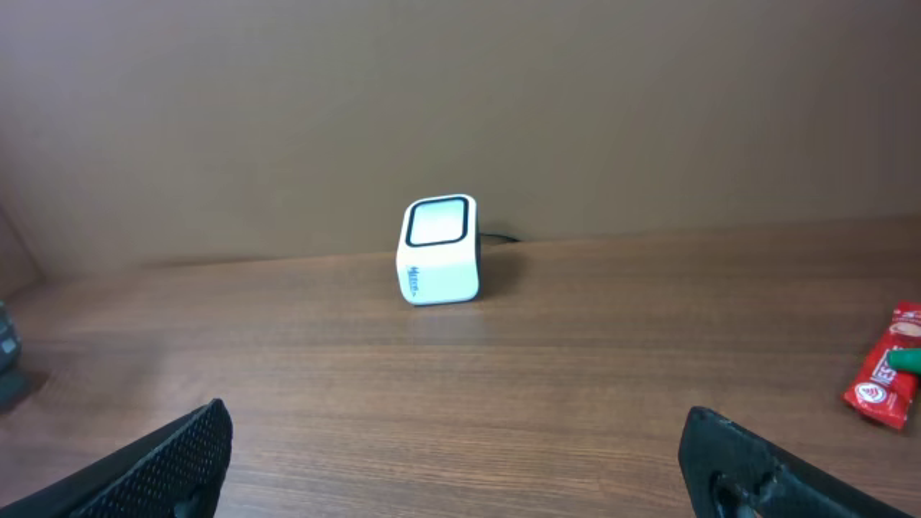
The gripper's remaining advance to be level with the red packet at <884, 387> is 170 mm.
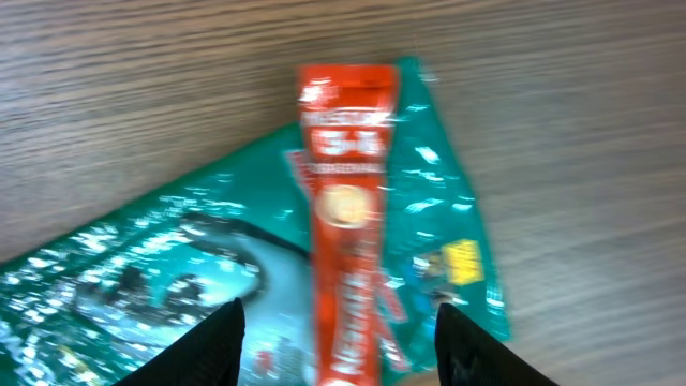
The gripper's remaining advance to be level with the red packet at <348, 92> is 55 mm.
